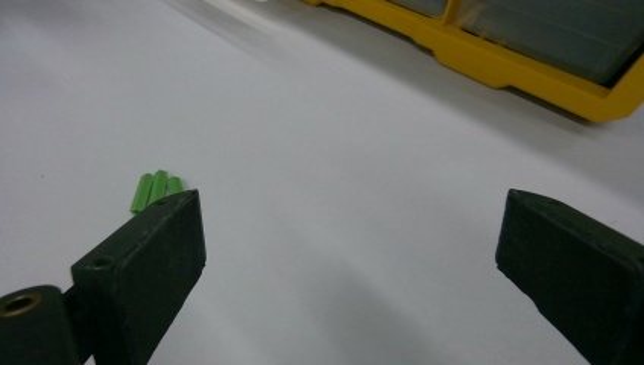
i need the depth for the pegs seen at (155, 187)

approximately 6.9 inches

